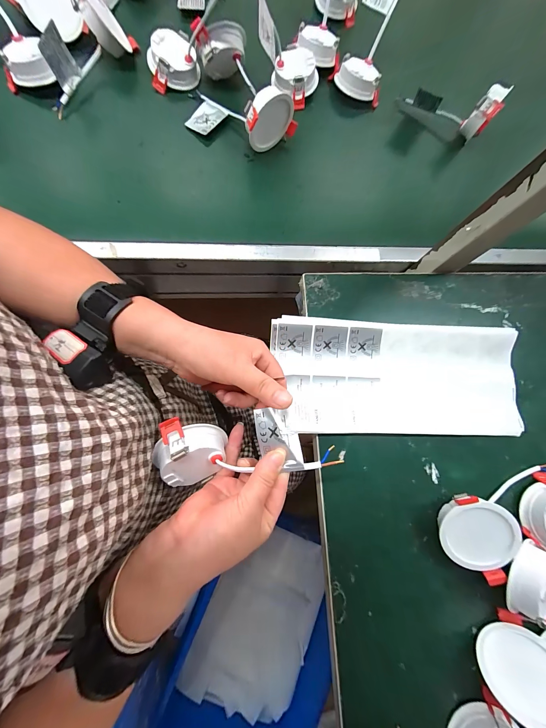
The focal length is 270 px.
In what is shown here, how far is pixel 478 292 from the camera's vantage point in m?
0.356

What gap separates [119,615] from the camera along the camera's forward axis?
0.183 metres

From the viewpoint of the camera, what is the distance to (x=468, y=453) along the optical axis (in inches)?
12.45

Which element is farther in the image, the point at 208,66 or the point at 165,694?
the point at 165,694

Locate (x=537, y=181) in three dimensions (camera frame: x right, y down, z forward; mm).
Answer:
(223, -154, 225)

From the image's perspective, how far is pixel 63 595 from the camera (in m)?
0.141

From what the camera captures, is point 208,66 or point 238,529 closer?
point 238,529

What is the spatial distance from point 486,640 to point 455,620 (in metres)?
0.029

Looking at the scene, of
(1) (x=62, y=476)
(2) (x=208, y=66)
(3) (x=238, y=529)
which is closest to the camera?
(1) (x=62, y=476)

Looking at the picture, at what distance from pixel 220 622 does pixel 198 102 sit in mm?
1307

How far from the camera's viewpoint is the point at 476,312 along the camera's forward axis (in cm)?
35.4

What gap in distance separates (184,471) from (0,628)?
14.5 centimetres

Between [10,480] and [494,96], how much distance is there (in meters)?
0.690

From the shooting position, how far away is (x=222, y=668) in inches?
32.62

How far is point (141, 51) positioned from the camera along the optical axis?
0.406 meters

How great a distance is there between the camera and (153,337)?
23.0 centimetres

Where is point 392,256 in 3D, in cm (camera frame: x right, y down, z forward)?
(17.1, -15.5, 38.5)

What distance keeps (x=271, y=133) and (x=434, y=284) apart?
30.8 centimetres

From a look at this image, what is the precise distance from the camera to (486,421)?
318 mm

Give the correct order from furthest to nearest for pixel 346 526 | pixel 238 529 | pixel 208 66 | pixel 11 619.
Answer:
pixel 208 66 > pixel 346 526 > pixel 238 529 > pixel 11 619

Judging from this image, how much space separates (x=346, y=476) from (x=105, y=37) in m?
0.648

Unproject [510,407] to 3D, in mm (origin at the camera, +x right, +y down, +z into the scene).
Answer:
(289, 53, 325)

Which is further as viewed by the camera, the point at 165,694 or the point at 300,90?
the point at 165,694
